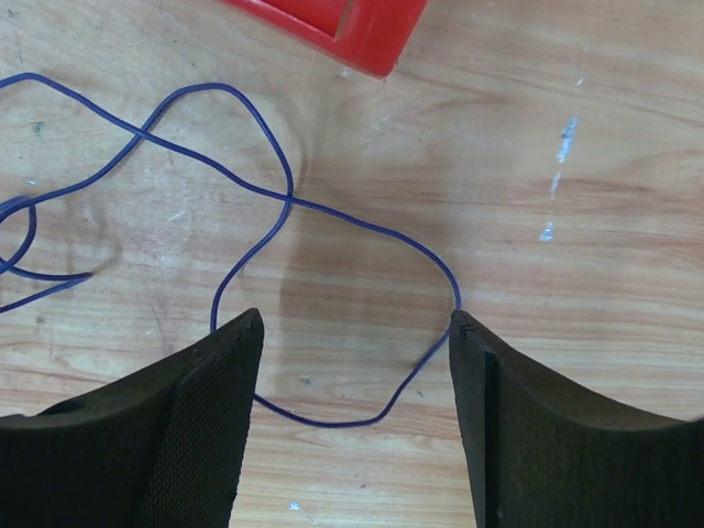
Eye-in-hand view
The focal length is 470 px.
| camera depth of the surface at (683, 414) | 19cm. |
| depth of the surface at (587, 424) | 6cm. |
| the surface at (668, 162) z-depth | 16cm. |
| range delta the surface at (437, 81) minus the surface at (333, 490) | -4cm. |
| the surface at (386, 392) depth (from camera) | 18cm. |
